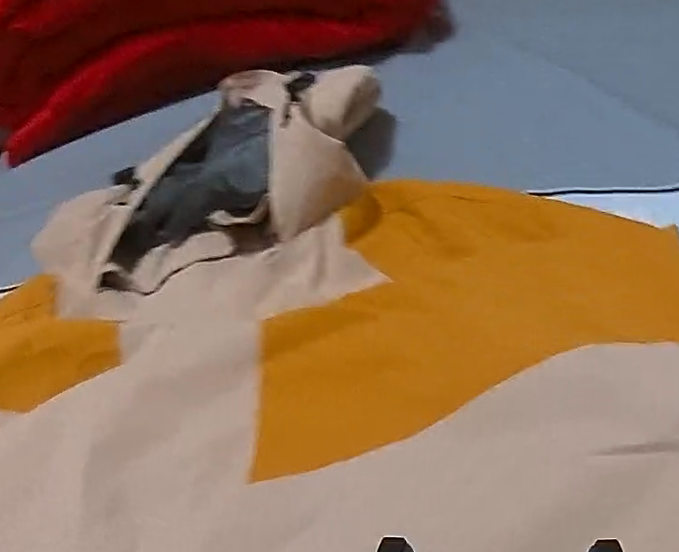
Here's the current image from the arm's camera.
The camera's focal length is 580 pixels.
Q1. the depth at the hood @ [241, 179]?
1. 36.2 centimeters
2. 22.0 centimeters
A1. 1.

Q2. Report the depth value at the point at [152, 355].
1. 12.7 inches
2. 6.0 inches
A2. 1.

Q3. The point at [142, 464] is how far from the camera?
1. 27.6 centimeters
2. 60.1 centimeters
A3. 1.

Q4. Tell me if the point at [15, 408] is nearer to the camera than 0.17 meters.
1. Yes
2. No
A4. 2.

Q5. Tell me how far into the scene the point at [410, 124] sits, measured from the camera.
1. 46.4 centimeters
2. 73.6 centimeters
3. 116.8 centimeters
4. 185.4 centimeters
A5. 1.

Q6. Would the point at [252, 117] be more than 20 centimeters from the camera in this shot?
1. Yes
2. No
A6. 1.

